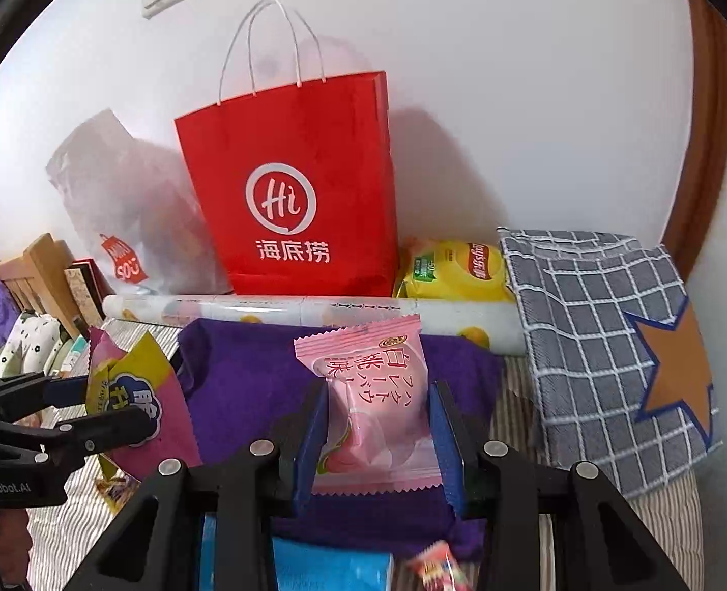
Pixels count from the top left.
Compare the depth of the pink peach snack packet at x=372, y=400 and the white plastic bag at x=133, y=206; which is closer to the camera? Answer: the pink peach snack packet
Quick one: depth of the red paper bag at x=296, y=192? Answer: I'd say 30.3 centimeters.
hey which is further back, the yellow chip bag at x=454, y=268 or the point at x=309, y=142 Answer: Looks like the yellow chip bag at x=454, y=268.
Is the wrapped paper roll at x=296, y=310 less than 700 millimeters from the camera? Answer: yep
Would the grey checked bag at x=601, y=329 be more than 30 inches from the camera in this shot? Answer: nope
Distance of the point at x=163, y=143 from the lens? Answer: It's 39.9 centimeters away.
